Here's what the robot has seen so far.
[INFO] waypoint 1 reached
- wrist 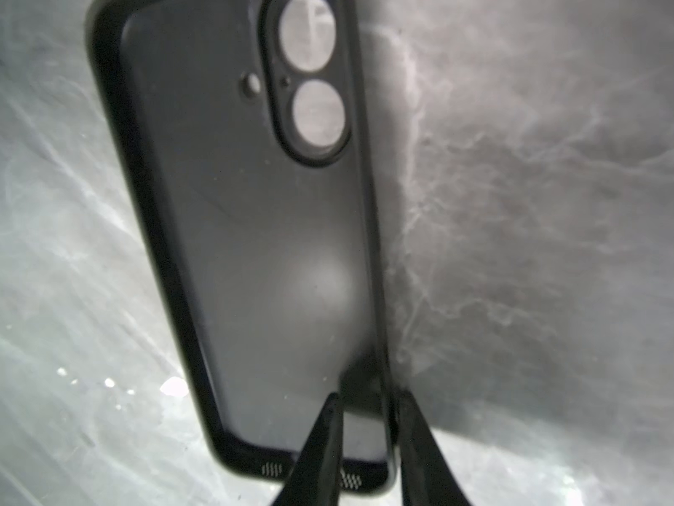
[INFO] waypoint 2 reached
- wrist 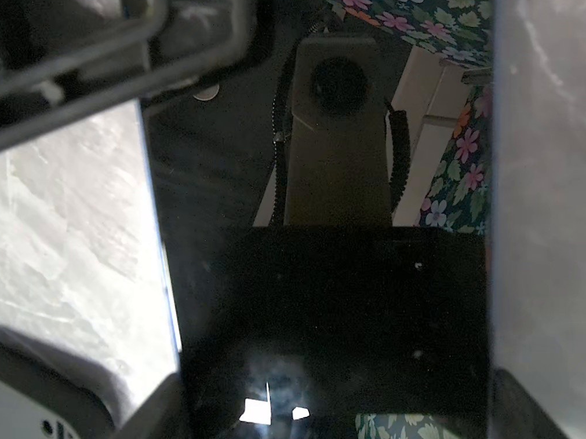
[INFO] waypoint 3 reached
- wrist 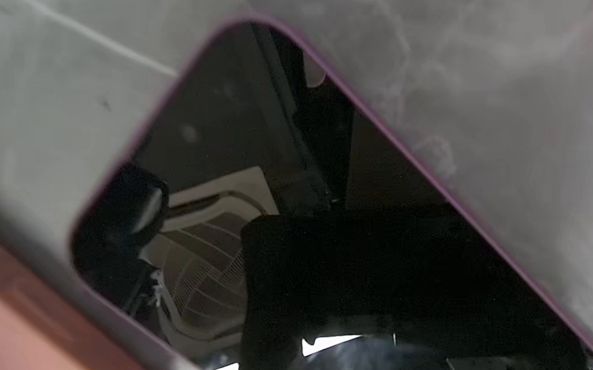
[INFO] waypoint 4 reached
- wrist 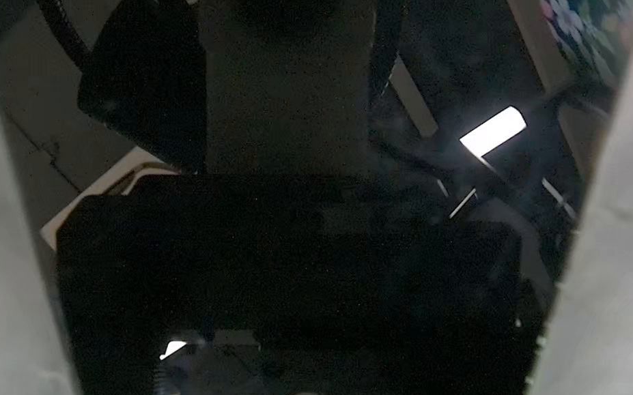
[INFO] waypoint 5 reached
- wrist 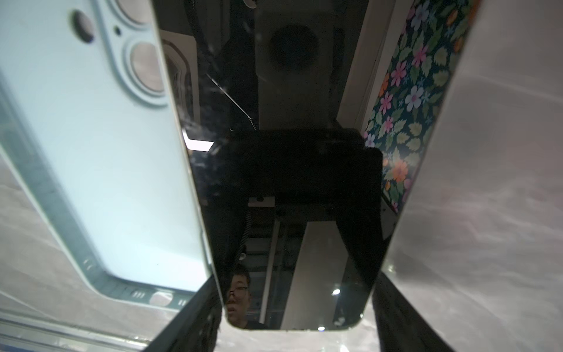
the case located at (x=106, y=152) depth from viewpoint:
0.078 metres
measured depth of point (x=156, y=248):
0.104 metres
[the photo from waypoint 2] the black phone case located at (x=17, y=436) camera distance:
0.173 metres
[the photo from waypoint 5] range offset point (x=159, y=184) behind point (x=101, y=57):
0.022 metres
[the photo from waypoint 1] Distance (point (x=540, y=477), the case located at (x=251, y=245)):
0.119 metres
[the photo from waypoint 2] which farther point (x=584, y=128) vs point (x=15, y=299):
point (x=15, y=299)
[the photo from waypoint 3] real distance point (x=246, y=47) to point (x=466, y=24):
0.048 metres
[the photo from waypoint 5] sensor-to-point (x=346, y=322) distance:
0.075 metres
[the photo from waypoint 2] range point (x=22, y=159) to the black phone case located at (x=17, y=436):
0.108 metres
